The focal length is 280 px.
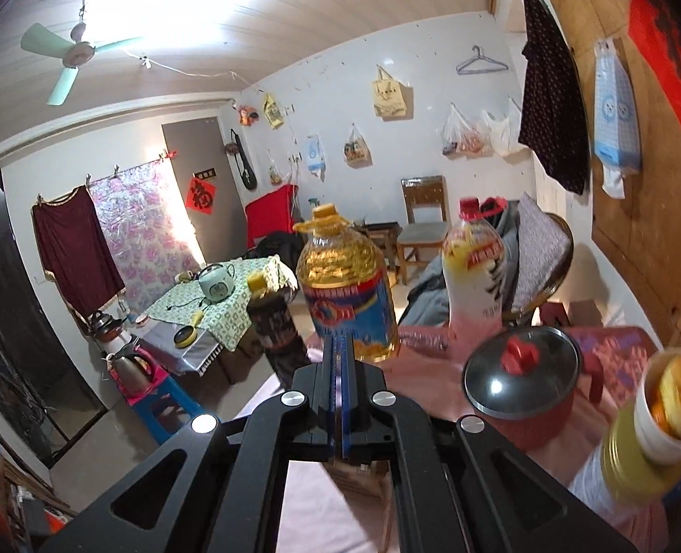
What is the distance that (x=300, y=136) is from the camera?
2484 millimetres

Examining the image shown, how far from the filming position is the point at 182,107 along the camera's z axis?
6.987 feet

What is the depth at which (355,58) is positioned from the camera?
189.3 cm

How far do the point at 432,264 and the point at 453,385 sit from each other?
88.0 centimetres

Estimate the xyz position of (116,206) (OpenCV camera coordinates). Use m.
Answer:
(-1.844, -0.565, 1.736)

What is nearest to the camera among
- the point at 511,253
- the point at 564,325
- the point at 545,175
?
the point at 511,253

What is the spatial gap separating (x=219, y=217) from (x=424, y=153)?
7.033 feet

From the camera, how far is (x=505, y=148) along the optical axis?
1.72 meters

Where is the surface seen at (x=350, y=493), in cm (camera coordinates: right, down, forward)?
(1.4, 30.4, 31.0)

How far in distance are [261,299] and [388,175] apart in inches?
85.29

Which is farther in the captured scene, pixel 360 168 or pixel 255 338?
pixel 360 168

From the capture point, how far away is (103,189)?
5.265 feet

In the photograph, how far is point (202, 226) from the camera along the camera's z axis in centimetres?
260.5

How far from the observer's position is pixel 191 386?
1.73 metres

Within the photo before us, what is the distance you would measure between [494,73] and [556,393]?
2296 millimetres

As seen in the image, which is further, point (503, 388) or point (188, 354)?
point (188, 354)

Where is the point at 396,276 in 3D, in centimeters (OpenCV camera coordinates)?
(48.9, 0.4, 243.7)

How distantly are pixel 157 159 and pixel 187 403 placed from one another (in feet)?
6.99

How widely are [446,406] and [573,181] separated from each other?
969 millimetres

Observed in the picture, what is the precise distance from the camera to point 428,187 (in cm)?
223.6

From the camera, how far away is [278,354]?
49.6 cm

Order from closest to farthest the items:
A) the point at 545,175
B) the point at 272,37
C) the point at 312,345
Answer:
the point at 312,345
the point at 272,37
the point at 545,175

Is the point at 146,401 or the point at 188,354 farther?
the point at 188,354
